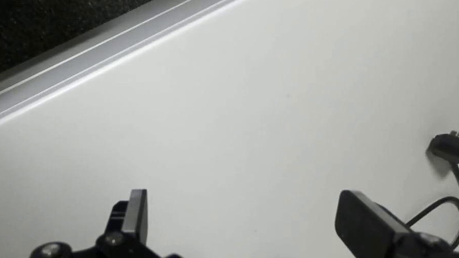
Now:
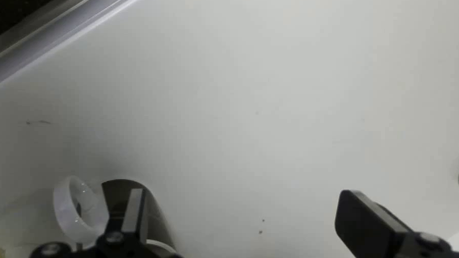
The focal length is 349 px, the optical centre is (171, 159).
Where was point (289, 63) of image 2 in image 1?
[164, 181]
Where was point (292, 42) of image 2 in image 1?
[165, 161]
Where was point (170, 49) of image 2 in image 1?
[31, 169]
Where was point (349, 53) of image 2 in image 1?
[225, 171]
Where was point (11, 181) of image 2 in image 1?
out of view
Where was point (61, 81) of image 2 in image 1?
out of view
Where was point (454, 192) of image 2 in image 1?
out of view
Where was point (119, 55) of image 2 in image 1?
out of view
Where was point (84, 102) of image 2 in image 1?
out of view
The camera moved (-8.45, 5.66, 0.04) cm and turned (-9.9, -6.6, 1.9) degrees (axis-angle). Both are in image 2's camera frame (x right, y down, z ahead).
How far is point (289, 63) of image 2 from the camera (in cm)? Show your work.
Same point in image 1: (164, 181)
Lens distortion: small
With the camera's turn undone = (164, 181) rotated by (9.9, 6.6, -1.9) degrees = (204, 120)
Parallax in x = 204 - 289 = -85 px
Pixels from centre = 204 - 171 = 33 px
Depth = (focal length * move right - pixels from centre * move ahead) / parallax = (349 * (-8.45) - 33 * 0.04) / (-85) = (-2949.05 - 1.32) / (-85) = -2950.37 / (-85) = 34.7 cm
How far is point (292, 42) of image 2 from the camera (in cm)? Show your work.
Same point in image 1: (165, 161)
Lens distortion: small
With the camera's turn undone = (165, 161) rotated by (9.9, 6.6, -1.9) degrees = (205, 99)
Parallax in x = 205 - 292 = -87 px
Pixels from centre = 205 - 171 = 34 px
Depth = (focal length * move right - pixels from centre * move ahead) / parallax = (349 * (-8.45) - 34 * 0.04) / (-87) = (-2949.05 - 1.36) / (-87) = -2950.41 / (-87) = 33.9 cm
